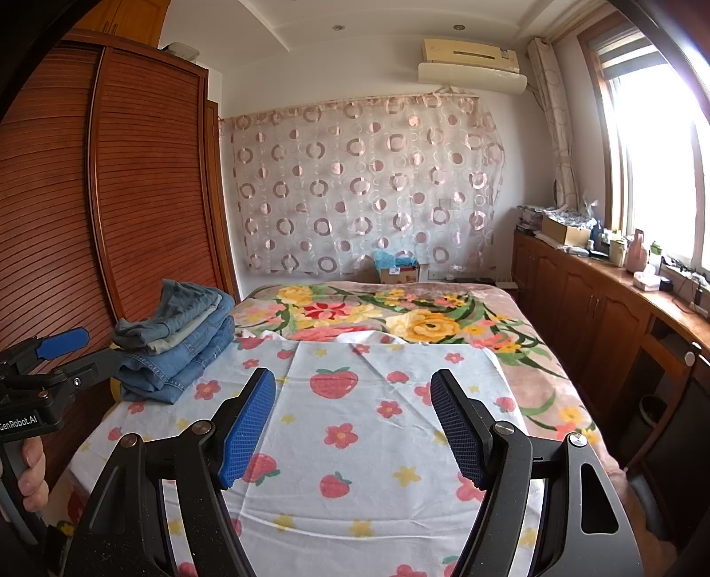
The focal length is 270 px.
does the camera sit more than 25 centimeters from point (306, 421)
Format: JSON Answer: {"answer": true}
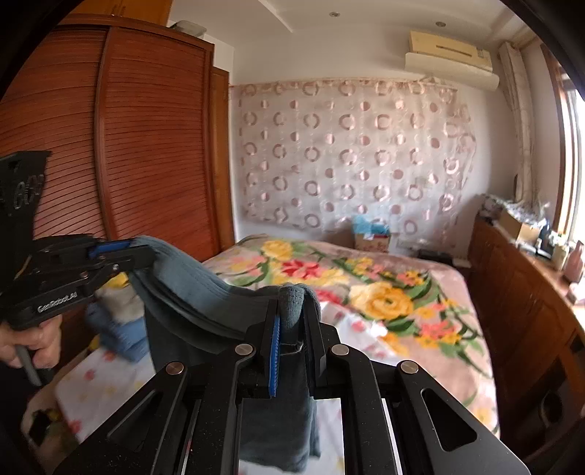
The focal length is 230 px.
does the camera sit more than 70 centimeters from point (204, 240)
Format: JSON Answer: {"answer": true}
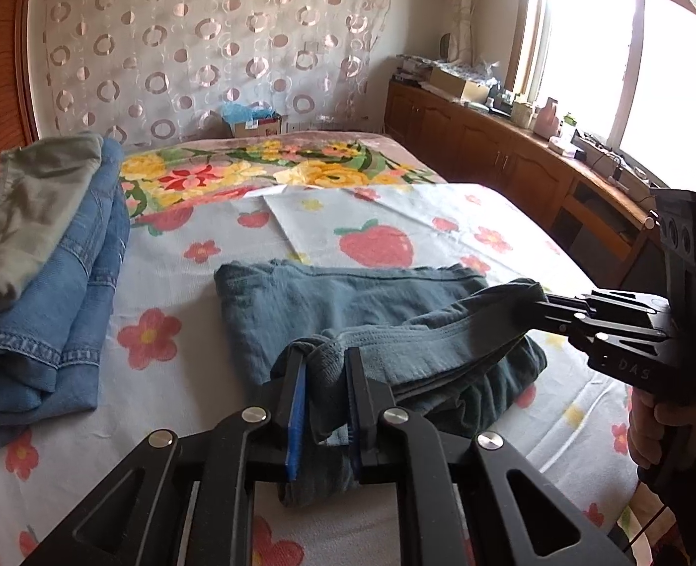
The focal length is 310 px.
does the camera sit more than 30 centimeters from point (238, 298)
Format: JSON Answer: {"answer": false}
